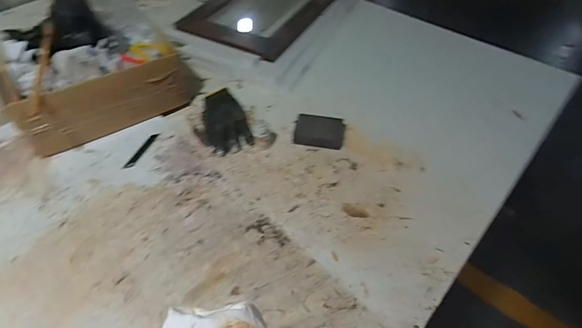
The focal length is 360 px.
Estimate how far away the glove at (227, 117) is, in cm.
76.2
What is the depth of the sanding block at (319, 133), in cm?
74.8
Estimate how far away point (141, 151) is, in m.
0.703
